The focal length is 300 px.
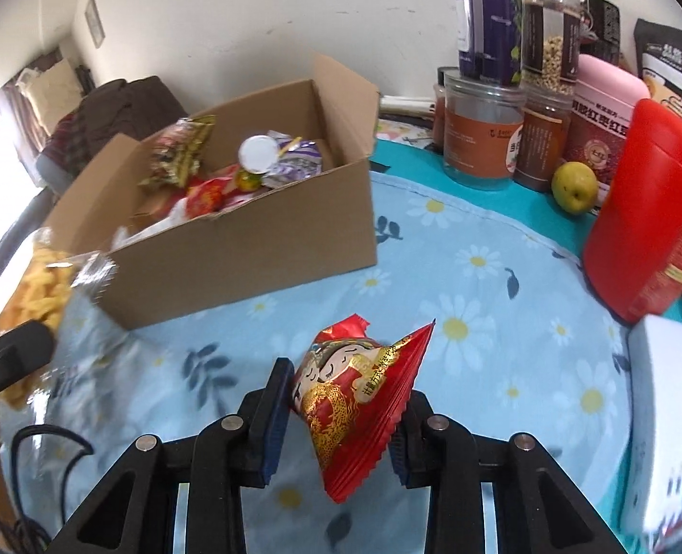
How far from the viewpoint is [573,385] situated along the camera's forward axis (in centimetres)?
12.9

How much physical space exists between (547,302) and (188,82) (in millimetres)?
1165

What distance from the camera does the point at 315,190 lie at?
15.1 centimetres

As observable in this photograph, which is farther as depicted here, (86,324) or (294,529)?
(86,324)

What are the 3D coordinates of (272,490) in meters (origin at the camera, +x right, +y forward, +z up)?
(-0.036, 0.122, -0.111)

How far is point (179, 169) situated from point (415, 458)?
308 mm

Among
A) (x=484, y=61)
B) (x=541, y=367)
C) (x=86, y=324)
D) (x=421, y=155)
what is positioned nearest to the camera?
(x=541, y=367)

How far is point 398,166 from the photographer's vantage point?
1.018 ft

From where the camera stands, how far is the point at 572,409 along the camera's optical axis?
0.119m

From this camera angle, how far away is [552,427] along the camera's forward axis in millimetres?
117

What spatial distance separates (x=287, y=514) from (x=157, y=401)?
0.117 meters

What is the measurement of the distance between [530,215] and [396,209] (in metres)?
0.131

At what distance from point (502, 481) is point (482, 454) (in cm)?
1.1

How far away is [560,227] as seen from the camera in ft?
0.719

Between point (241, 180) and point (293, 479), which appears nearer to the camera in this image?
point (293, 479)

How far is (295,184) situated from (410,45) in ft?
1.371

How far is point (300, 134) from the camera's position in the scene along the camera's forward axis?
346 millimetres

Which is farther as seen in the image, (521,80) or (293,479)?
(521,80)

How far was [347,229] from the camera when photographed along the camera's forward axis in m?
0.180

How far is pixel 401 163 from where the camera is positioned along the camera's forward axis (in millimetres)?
314

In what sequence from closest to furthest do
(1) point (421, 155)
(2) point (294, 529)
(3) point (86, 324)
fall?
(2) point (294, 529) < (3) point (86, 324) < (1) point (421, 155)

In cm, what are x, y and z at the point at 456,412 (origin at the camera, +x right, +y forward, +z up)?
(6.3, 13.8, -7.2)

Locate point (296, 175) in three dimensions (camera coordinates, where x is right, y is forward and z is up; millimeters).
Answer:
(-36, 234, 85)
